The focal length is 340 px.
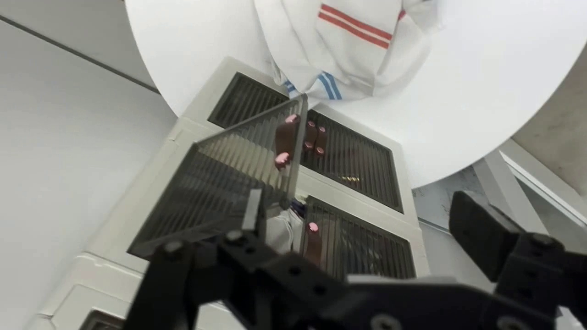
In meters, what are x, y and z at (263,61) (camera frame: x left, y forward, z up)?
(0.068, 0.745, 0.231)

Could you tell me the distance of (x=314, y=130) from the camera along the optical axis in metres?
0.69

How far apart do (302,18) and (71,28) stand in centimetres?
84.5

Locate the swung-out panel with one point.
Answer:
(229, 170)

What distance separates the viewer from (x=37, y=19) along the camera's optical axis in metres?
1.03

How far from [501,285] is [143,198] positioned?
0.41 m

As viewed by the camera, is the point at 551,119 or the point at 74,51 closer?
the point at 74,51

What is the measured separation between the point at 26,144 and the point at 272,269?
0.89 metres

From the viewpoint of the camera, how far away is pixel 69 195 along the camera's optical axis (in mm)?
718

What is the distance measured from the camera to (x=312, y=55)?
64.9cm

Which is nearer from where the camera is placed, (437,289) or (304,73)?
(437,289)

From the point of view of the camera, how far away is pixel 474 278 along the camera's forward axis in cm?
111.7

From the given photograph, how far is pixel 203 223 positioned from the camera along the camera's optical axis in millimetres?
425

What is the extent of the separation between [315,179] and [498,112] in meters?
0.47

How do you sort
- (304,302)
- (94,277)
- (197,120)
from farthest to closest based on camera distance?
(197,120) > (94,277) > (304,302)

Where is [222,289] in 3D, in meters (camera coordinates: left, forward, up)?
(0.024, 0.114, -0.042)

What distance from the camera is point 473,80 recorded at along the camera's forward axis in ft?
2.33

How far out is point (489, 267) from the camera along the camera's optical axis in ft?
0.43
